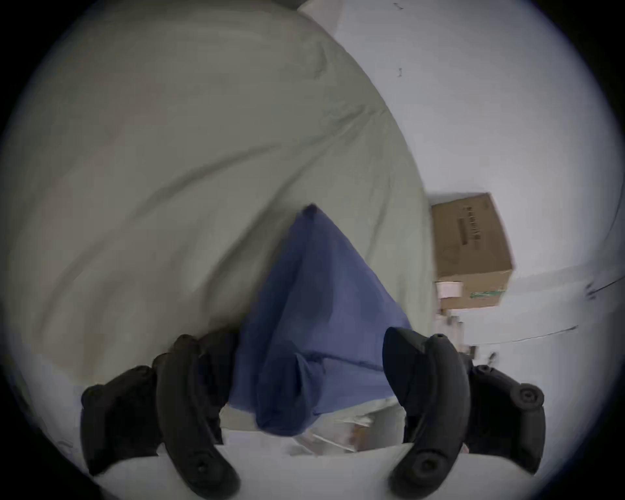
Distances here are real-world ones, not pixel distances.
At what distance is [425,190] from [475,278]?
2.213ft

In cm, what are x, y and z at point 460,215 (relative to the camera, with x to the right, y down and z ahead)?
(99.4, -23.5, 97.7)

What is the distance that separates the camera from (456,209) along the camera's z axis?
102.6 centimetres

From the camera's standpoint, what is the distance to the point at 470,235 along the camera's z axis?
2.848ft

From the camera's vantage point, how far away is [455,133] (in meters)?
0.687

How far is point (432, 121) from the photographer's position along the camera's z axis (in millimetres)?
702

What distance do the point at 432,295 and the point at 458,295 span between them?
28.8 cm

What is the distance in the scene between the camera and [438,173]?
36.99 inches

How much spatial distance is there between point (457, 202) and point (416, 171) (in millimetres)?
527

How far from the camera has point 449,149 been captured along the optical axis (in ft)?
2.559

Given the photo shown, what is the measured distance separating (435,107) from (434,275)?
3.051 ft

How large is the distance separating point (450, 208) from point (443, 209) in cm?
5.3

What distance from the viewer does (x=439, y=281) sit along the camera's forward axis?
0.872 metres

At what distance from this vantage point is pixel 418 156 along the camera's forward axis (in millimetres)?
915

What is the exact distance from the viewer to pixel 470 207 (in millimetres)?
951

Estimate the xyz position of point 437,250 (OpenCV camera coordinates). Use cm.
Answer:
(76.4, -0.5, 97.1)

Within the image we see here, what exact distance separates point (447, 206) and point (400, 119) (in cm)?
70.6

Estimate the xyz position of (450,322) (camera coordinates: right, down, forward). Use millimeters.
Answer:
(1157, 605, 1204)
